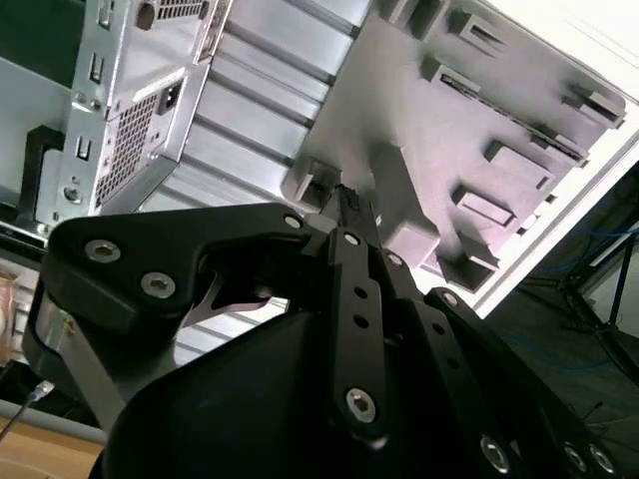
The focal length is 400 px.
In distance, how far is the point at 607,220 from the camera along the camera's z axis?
1242mm

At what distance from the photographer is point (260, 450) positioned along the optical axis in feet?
0.194

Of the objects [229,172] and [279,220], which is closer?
[279,220]

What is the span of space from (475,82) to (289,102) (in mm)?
150

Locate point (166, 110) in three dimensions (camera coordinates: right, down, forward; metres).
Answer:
(-0.114, -0.094, 0.295)

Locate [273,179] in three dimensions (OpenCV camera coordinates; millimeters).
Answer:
(-42, -53, 365)

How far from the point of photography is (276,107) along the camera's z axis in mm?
331

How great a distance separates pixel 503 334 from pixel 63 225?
174.2cm

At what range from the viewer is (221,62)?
31.4cm

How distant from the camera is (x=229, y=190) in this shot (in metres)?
0.373

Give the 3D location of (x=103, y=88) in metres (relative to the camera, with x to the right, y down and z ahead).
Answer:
(-0.089, -0.061, 0.162)

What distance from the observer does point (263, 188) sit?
0.371m

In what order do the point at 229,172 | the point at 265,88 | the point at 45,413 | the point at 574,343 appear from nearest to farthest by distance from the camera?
the point at 265,88, the point at 229,172, the point at 45,413, the point at 574,343

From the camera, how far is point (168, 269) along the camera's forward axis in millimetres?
80

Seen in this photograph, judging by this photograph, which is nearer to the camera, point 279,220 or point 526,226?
point 279,220

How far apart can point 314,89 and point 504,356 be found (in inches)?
10.64

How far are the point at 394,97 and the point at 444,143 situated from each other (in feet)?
0.193

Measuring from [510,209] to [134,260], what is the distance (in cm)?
35.9

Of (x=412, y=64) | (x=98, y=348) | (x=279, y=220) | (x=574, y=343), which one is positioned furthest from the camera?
(x=574, y=343)

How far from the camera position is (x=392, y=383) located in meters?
0.084

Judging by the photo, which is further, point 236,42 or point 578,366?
point 578,366

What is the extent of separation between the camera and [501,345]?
0.110 m

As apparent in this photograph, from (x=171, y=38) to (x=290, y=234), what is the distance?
5.88 inches
